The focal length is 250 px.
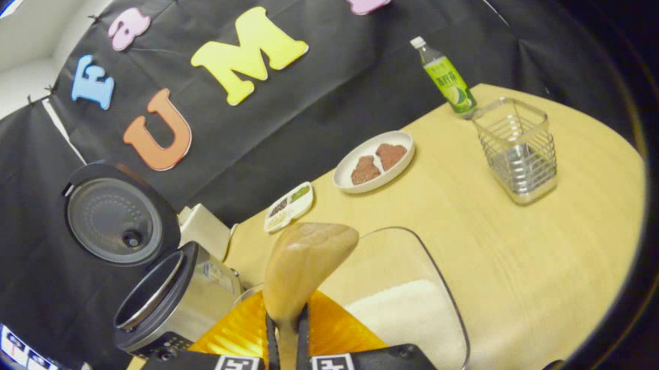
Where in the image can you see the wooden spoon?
(306, 262)

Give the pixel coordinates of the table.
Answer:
(553, 257)

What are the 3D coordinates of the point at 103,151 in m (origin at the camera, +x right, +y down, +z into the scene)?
(-1.023, -0.200, 0.741)

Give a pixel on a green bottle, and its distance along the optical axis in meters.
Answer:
[443,77], 0.420 meters

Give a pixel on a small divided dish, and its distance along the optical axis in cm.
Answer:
(289, 206), 64.8 cm

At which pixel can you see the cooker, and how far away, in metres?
[169, 302], 0.208 metres

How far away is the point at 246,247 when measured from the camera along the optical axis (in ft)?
2.00

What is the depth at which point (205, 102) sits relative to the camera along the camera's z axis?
741 millimetres

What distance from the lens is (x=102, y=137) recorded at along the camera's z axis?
2.354ft

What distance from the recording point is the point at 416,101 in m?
0.73

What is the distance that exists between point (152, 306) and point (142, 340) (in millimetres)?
62

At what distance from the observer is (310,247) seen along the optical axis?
9.5 centimetres

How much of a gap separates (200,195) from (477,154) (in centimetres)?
92.8

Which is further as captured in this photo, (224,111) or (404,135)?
(224,111)

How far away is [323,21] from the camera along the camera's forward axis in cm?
62.7

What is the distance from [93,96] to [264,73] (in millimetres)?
862

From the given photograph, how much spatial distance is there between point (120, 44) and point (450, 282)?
1356 millimetres

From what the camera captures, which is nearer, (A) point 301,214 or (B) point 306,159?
(A) point 301,214

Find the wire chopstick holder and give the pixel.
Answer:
(514, 152)

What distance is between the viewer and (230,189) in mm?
863

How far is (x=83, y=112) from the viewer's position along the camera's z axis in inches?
25.70

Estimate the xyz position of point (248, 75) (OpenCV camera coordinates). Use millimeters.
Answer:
(-256, -432, 718)

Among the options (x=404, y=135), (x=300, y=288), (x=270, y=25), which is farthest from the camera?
(x=270, y=25)
